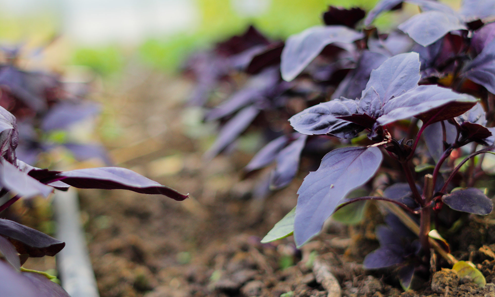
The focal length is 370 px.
the purple stem near [376, 198] length: 1.8 inches.
sensor-to-plant stem near [416, 230] distance: 9.9 inches.
real length of the leaf pair near [384, 103]: 4.0 inches.
